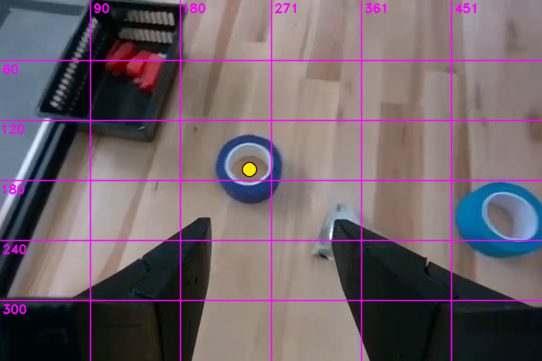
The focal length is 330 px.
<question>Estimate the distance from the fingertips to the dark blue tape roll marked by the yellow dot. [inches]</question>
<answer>8.7 in</answer>
